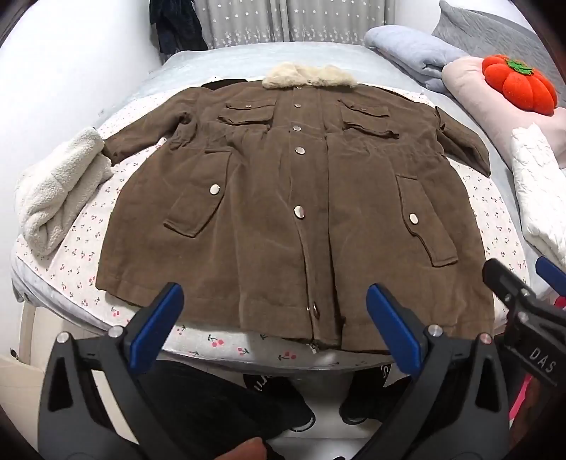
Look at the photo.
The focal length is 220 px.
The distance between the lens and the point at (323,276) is 7.7 inches.
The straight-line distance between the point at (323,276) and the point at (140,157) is 16.5 inches.
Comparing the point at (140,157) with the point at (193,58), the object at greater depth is the point at (193,58).
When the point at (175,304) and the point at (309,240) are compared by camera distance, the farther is the point at (309,240).
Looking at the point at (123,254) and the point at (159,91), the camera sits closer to the point at (123,254).
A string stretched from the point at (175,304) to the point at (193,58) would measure 56.6 inches.
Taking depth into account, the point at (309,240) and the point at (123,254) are 9.1 inches apart.
